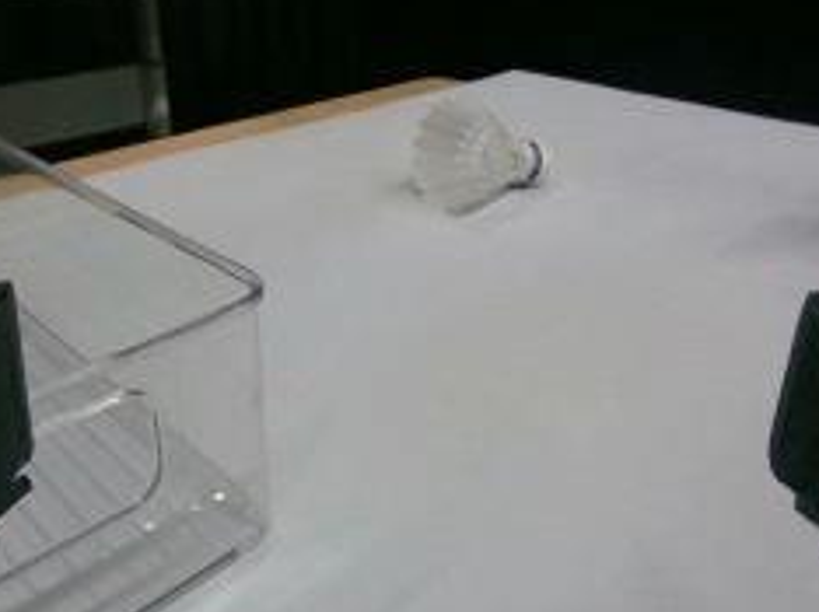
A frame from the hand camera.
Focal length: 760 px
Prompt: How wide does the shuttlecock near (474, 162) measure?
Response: 0.061 metres

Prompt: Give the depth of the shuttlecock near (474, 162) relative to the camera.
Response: 0.437 metres

